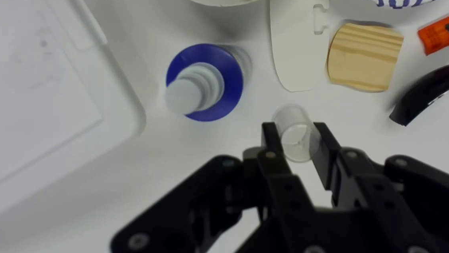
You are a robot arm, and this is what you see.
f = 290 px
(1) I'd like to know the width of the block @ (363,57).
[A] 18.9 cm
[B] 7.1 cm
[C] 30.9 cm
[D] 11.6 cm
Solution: [B] 7.1 cm
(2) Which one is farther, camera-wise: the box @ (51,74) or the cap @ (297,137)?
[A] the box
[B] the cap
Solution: [A] the box
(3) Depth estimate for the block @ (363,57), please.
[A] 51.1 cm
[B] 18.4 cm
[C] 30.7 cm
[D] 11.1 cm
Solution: [C] 30.7 cm
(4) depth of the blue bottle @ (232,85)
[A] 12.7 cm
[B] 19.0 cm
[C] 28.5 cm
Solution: [B] 19.0 cm
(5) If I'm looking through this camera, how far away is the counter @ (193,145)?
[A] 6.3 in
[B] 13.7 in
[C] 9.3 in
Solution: [B] 13.7 in
